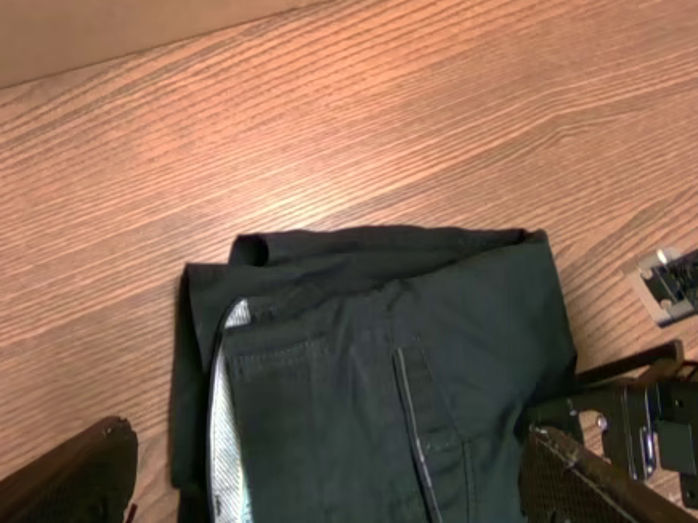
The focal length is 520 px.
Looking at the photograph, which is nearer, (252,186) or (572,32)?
(252,186)

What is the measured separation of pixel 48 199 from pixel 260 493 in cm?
23.5

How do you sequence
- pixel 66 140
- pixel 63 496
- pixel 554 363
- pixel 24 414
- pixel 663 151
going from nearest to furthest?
1. pixel 63 496
2. pixel 24 414
3. pixel 66 140
4. pixel 554 363
5. pixel 663 151

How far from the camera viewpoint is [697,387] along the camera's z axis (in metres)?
0.26

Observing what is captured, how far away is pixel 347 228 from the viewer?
0.38 metres

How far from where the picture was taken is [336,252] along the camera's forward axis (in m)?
0.37

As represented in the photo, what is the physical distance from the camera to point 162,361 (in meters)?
0.34

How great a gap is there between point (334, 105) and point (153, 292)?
0.633ft

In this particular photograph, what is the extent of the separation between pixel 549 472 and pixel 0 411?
337mm

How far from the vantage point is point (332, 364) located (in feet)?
1.12

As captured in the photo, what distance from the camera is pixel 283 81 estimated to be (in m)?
0.39

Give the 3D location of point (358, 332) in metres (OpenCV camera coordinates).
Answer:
(0.006, 0.048, 0.350)

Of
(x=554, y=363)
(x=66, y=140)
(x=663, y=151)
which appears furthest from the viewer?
(x=663, y=151)

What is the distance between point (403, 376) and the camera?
0.35 meters

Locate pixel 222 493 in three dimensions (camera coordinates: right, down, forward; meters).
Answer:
(-0.077, 0.140, 0.311)

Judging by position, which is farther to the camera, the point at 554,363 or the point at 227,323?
the point at 554,363

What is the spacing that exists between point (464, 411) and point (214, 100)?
0.935 ft

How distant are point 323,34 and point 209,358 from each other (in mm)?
263

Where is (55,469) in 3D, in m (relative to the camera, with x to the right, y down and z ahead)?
(-0.040, 0.028, 0.069)

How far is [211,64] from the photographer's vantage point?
0.38 metres

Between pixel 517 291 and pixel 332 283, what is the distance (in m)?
0.14

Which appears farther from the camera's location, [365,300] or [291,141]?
[291,141]

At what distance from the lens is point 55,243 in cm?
33.4
